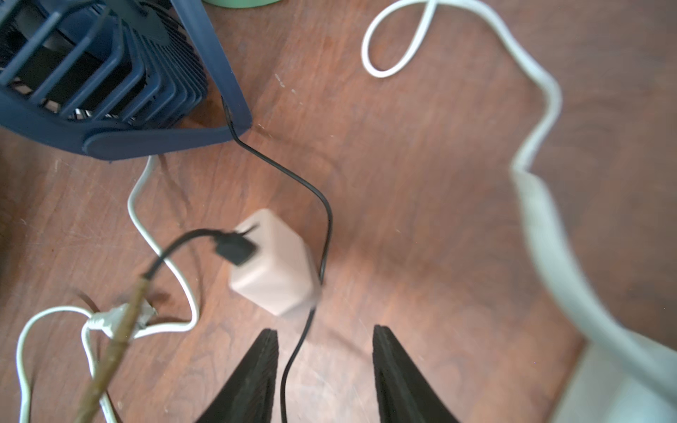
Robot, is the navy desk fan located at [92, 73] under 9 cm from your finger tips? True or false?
false

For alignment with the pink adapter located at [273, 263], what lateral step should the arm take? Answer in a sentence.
The lateral move that lines the hand up with the pink adapter located at [273, 263] is 2.6 cm to the left.

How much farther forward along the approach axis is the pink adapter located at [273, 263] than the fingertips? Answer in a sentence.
The axial distance from the jaws to the pink adapter located at [273, 263] is 2.2 cm.

